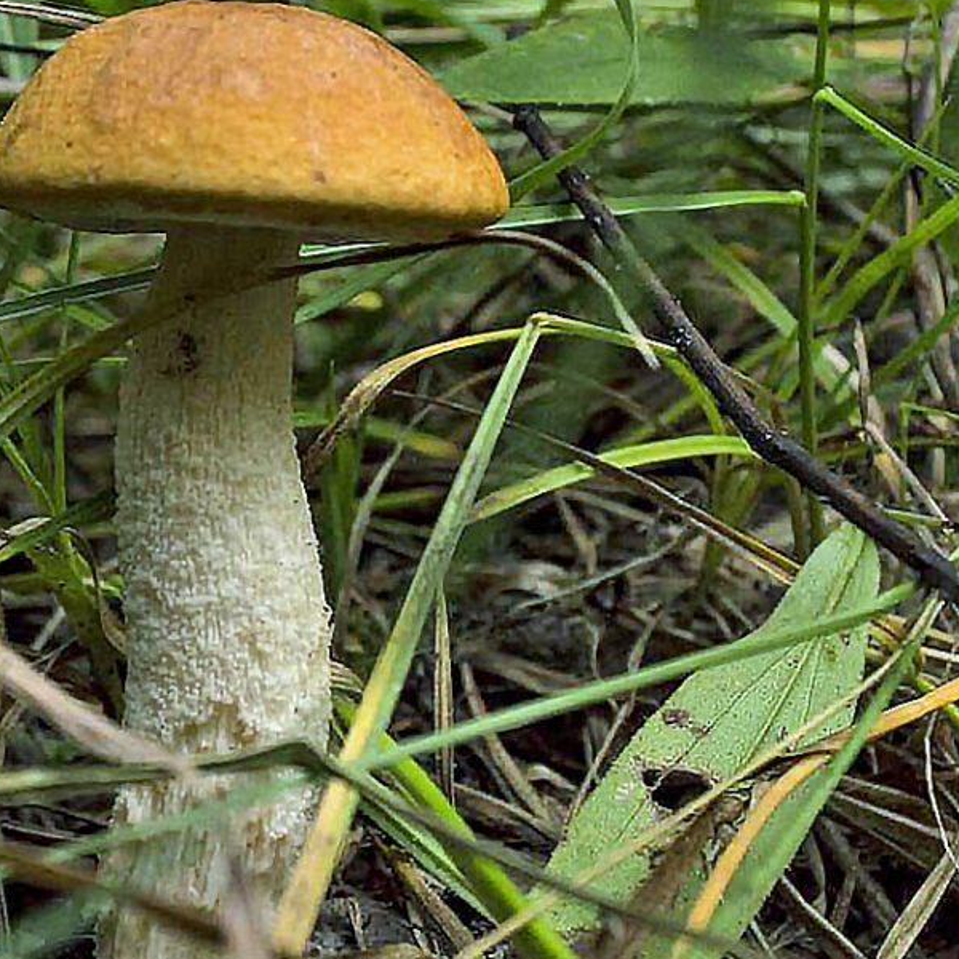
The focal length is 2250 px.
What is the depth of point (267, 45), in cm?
30.4
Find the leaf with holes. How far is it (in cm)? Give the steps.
Location: (715, 748)
Opposite edges: (561, 929), (875, 549)
Apparent size = sqrt((875 - 561)^2 + (929 - 549)^2) = 493 px
True size ≈ 7.1 cm
Depth = focal length * true size / apparent size = 2250 * 7.1 / 493 = 32.4 cm
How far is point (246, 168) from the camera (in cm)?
29.2
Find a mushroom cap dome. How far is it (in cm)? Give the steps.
Location: (240, 133)
Opposite edges: (3, 119), (491, 152)
Apparent size = sqrt((491 - 3)^2 + (152 - 119)^2) = 489 px
True size ≈ 6.5 cm
Depth = focal length * true size / apparent size = 2250 * 6.5 / 489 = 29.9 cm
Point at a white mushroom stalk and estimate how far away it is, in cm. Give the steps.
Location: (216, 571)
Opposite edges: (195, 955), (221, 232)
Apparent size = sqrt((221 - 195)^2 + (955 - 232)^2) = 723 px
True size ≈ 10.8 cm
Depth = focal length * true size / apparent size = 2250 * 10.8 / 723 = 33.6 cm
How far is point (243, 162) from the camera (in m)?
0.292
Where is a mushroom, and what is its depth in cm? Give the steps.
Location: (222, 366)
Opposite edges: (189, 956), (242, 7)
Apparent size = sqrt((242 - 189)^2 + (956 - 7)^2) = 950 px
True size ≈ 13.8 cm
Depth = focal length * true size / apparent size = 2250 * 13.8 / 950 = 32.7 cm
